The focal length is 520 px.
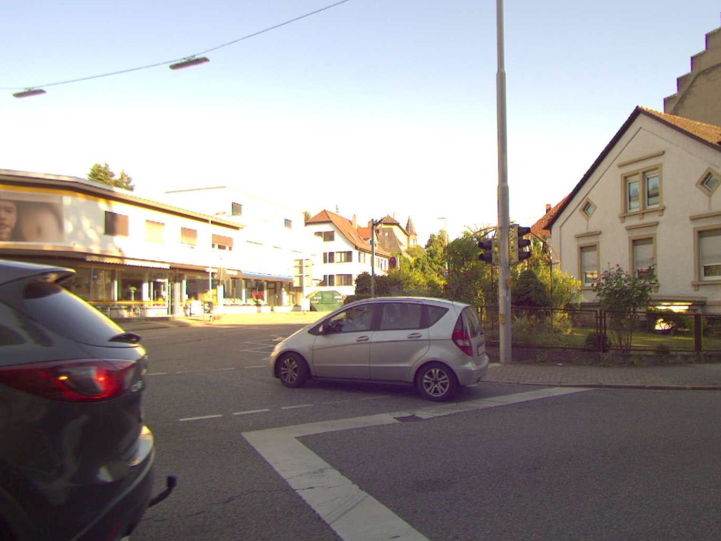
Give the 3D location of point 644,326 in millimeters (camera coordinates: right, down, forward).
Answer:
(10604, 2010, 18706)

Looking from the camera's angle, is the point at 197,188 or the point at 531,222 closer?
the point at 197,188

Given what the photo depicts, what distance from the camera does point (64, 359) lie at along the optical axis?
2174mm

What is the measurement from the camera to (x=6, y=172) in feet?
86.2

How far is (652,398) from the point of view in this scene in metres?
8.13

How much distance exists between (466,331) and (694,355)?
7.95 m

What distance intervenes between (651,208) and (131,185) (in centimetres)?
6334

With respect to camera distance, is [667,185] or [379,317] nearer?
[379,317]

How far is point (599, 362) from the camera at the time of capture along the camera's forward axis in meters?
11.5

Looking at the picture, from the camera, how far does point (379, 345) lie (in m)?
8.20

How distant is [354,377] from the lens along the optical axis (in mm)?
8389

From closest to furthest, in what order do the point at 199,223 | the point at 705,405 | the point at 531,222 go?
the point at 705,405, the point at 199,223, the point at 531,222

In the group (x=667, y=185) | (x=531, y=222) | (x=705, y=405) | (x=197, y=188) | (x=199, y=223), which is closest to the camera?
(x=705, y=405)

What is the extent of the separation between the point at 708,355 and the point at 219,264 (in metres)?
33.7

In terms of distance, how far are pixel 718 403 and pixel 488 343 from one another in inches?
144

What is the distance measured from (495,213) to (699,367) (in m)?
5.73

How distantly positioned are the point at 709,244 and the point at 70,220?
30367 mm

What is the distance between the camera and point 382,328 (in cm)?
833

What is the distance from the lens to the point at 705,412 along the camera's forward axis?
22.9 feet

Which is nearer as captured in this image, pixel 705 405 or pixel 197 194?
pixel 705 405

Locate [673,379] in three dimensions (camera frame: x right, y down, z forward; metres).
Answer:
(6.18, 2.06, 9.81)

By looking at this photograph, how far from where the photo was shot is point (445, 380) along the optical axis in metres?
7.79

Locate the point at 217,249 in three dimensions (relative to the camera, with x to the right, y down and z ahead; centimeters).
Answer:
(-1152, -160, 4262)
